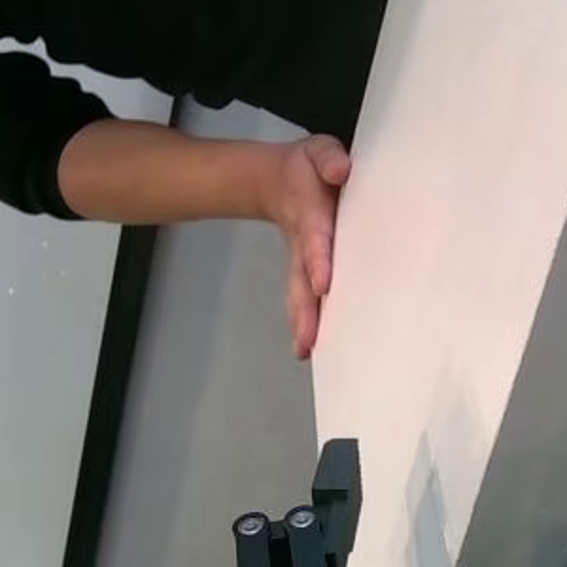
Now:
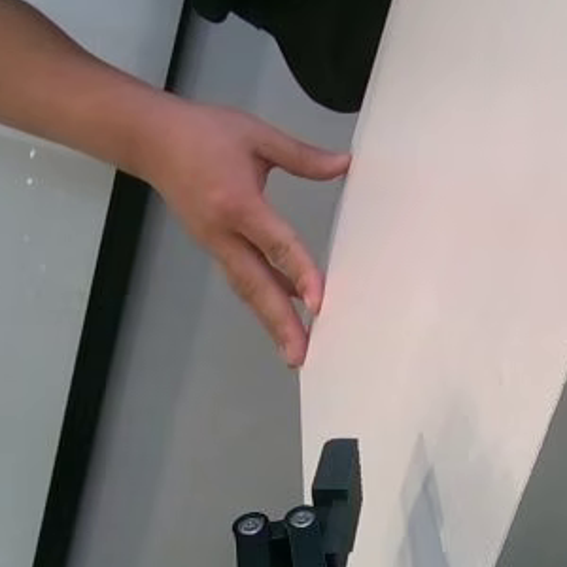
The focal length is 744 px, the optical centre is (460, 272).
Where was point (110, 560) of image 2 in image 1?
[138, 554]
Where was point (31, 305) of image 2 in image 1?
[52, 307]
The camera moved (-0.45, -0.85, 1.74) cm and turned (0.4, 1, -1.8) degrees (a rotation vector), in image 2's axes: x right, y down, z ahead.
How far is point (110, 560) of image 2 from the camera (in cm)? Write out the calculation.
Same point in image 1: (138, 554)
Lens distortion: small
Corrected for the turn = (138, 554) rotated by (-0.4, -1, 1.8) degrees = (113, 552)
Parallax in y = 552 - 560 = -8 px, too small to triangulate
Estimated depth ~ 138.0 cm
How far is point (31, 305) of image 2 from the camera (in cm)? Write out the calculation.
Same point in image 1: (52, 307)
Lens distortion: small
Corrected for the turn = (52, 307) rotated by (-0.4, -1, 1.8) degrees = (34, 299)
Parallax in y = 299 - 305 = -6 px, too small to triangulate
Estimated depth ~ 118.4 cm
